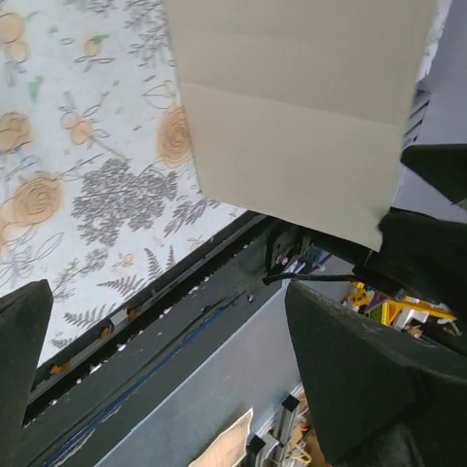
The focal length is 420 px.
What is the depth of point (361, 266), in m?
0.440
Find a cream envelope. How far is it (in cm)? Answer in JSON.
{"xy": [299, 67], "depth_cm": 20.7}
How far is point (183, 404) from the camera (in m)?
0.468
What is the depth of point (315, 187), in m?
0.253
